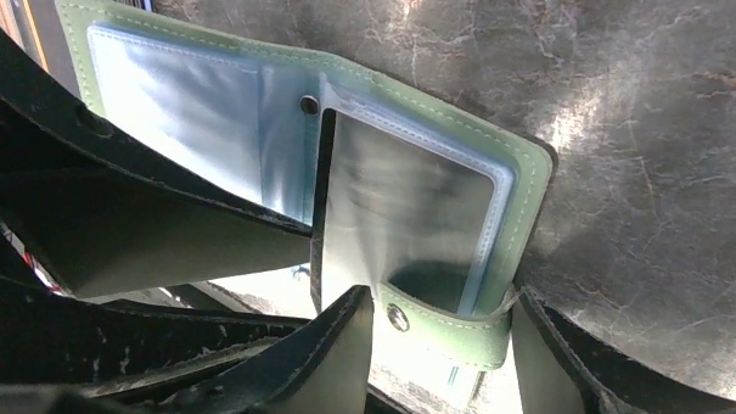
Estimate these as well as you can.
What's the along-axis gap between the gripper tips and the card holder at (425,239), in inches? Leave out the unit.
0.6
